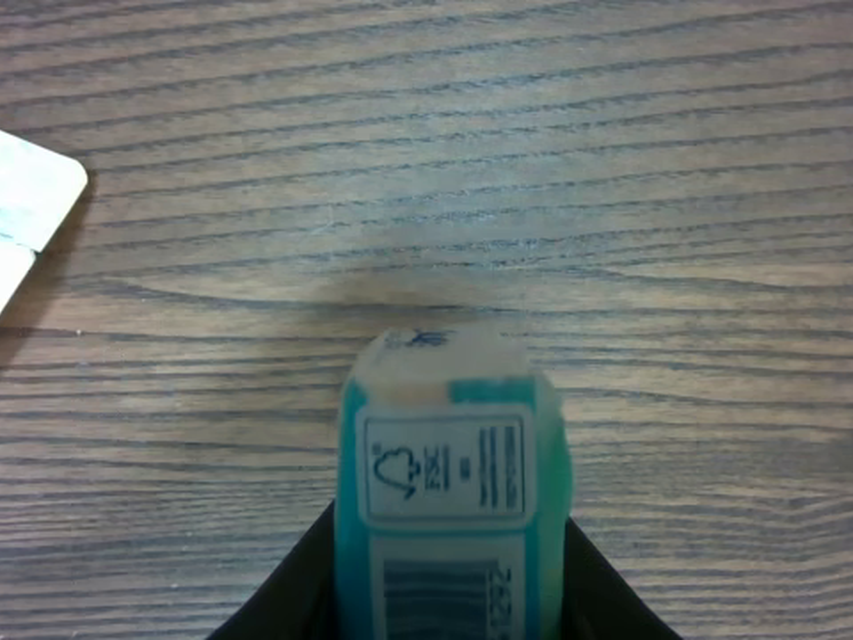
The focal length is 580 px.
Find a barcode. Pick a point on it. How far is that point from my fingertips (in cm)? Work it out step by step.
Where the fingertips would meet: at (463, 529), depth ~ 9.5 cm
Barcode: at (446, 596), depth ~ 6.6 cm
Forward = object depth - fingertip depth = 6.6 - 9.5 = -2.9 cm
Right of the fingertips ~ -0.2 cm
Down from the fingertips ~ -0.3 cm
Total distance = sqrt(forward**2 + right**2 + down**2) = sqrt((-2.9)**2 + (-0.2)**2 + (-0.3)**2) = 2.9 cm
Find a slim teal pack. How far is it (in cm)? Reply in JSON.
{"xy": [455, 464], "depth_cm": 6.5}
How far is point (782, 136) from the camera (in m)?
0.175
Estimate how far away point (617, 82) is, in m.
0.170
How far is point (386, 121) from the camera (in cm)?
16.4
